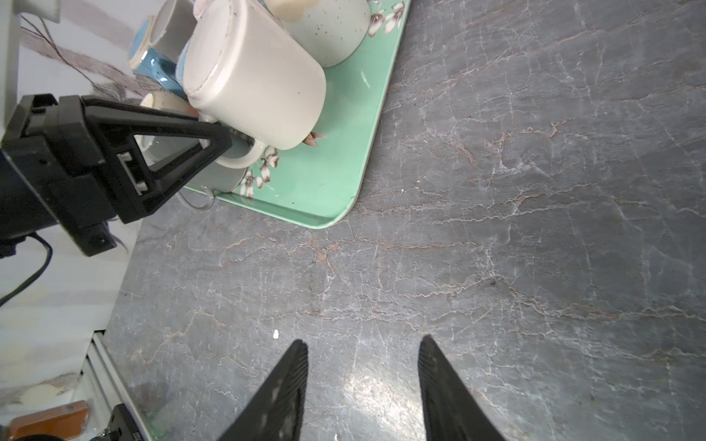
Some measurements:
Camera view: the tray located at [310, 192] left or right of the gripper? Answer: It's left for the tray.
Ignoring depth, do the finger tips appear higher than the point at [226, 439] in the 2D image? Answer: Yes.
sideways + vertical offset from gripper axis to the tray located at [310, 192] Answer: You'd move 0.05 m left and 0.02 m down.
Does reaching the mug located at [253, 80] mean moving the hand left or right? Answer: I'd say left.
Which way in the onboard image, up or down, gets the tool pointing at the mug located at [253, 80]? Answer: Camera frame says up.
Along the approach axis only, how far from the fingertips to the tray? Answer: Approx. 0.20 m.
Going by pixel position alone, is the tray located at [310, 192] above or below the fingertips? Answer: In the picture, the tray located at [310, 192] is above the fingertips.
